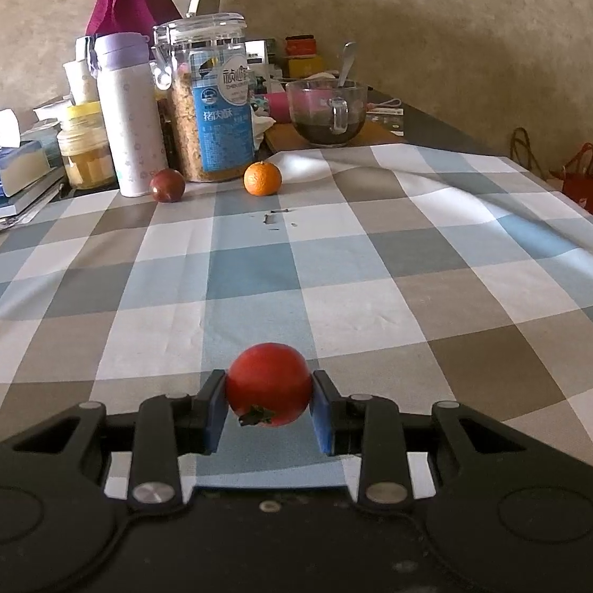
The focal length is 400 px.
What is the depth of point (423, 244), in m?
0.297
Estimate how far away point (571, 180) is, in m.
1.489
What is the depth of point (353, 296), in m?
0.252
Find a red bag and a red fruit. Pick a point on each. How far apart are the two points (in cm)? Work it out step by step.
Red bag: at (133, 1), depth ~ 67.1 cm
Red fruit: at (269, 380), depth ~ 12.9 cm
Offset in the image plane ~ 71.5 cm
Depth offset = 67.1 - 12.9 = 54.2 cm
Distance = sqrt(offset in the image plane**2 + depth offset**2) = sqrt(71.5**2 + 54.2**2) = 89.7 cm
